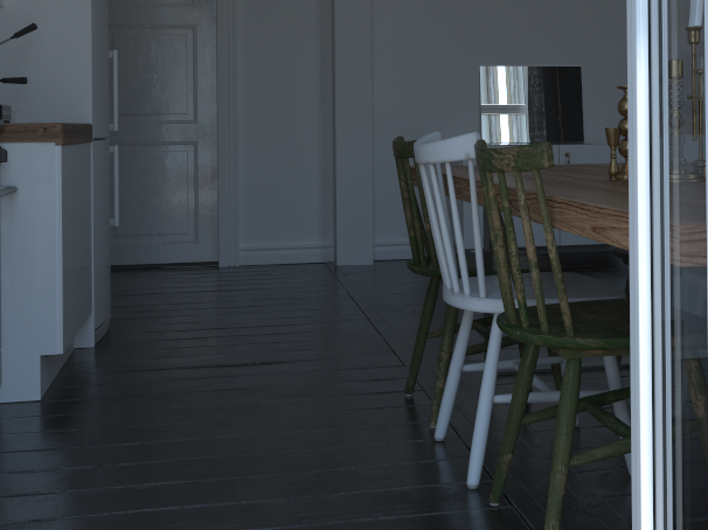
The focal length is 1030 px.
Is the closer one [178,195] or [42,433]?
[42,433]

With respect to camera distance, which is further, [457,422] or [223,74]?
[223,74]

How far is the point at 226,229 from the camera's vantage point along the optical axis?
6.46m

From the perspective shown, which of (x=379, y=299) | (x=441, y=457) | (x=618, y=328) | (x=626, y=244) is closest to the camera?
(x=626, y=244)

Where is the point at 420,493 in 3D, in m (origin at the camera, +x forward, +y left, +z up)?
(2.49, -0.16, -0.53)

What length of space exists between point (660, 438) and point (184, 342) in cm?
352

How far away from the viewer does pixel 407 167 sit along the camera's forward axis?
3.00 meters

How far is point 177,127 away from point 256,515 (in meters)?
4.34

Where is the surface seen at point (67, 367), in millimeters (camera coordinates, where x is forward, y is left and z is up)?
(3911, 1026, -356)

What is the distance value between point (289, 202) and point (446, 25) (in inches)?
59.8

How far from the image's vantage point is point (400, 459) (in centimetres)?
274

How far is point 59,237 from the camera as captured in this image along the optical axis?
134 inches

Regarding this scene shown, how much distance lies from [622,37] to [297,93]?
221cm

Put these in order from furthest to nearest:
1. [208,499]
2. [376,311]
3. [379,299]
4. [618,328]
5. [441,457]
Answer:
1. [379,299]
2. [376,311]
3. [441,457]
4. [208,499]
5. [618,328]

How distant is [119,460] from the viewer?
2.82 meters

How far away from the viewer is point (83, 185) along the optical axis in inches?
154

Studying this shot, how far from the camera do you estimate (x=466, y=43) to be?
21.4ft

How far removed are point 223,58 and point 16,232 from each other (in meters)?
3.17

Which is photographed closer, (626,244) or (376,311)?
(626,244)

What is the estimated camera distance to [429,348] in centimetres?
400

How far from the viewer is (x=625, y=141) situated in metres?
2.61

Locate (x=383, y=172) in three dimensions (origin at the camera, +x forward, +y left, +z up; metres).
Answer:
(6.56, -0.19, 0.59)

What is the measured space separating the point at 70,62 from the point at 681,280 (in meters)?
10.0
